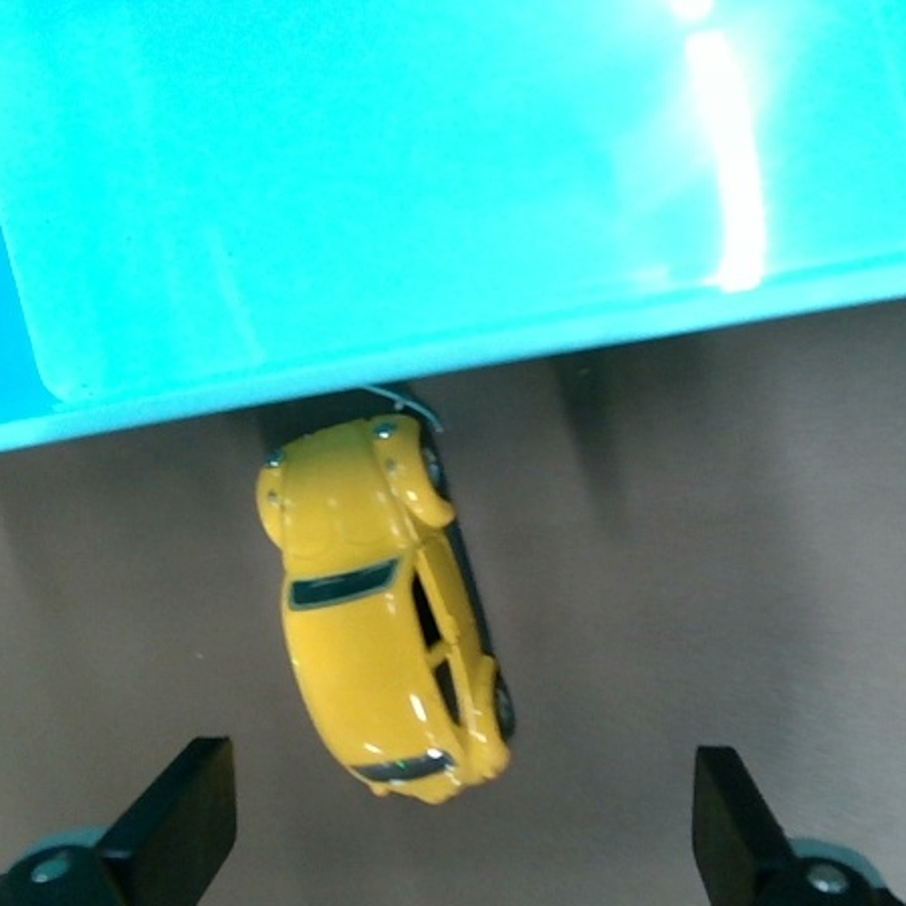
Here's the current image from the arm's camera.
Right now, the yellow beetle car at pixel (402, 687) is 4 centimeters from the gripper tips.
